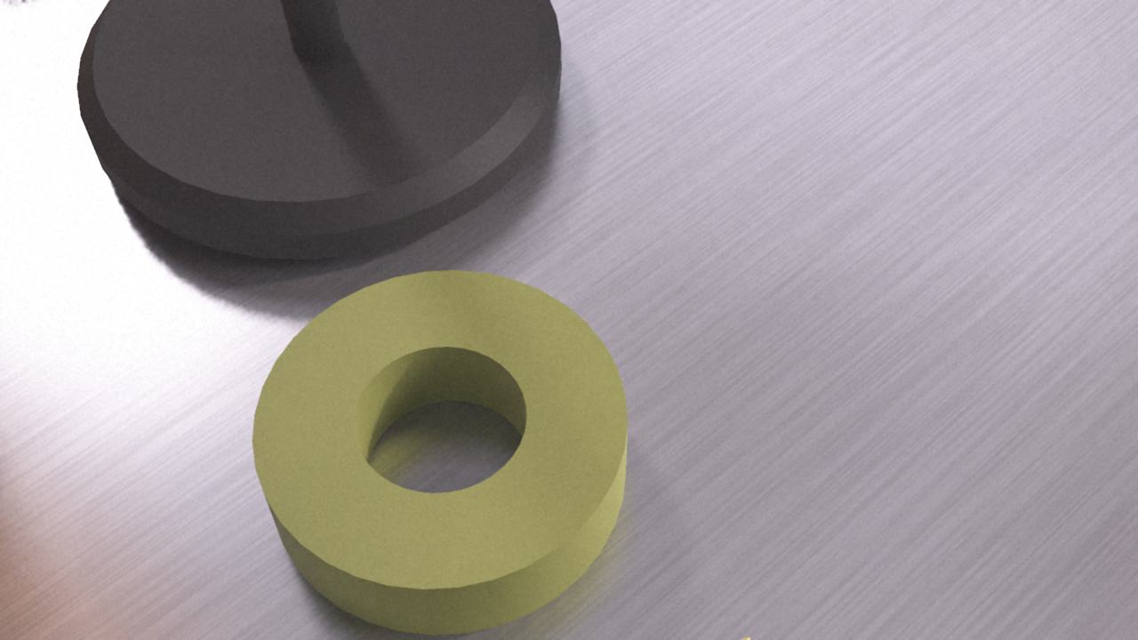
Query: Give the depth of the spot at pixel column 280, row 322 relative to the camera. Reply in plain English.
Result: The range from the camera to the spot at pixel column 280, row 322 is 30.0 cm.
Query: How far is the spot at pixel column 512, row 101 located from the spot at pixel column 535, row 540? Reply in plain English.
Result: Taking depth into account, the spot at pixel column 512, row 101 and the spot at pixel column 535, row 540 are 10.8 cm apart.
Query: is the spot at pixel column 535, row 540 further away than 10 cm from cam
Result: Yes.
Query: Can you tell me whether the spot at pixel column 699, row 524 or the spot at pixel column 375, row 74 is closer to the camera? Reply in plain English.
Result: Comparing how far the spot at pixel column 699, row 524 and the spot at pixel column 375, row 74 are from the camera, the nearer is the spot at pixel column 699, row 524.
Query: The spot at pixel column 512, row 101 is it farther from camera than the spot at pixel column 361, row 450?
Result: Yes.
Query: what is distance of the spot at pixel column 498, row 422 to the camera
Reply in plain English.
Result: The range from the camera to the spot at pixel column 498, row 422 is 28.4 cm.
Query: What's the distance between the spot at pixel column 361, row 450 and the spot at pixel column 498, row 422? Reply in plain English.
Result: Measured in 3D, the distance from the spot at pixel column 361, row 450 to the spot at pixel column 498, row 422 is 2.9 cm.
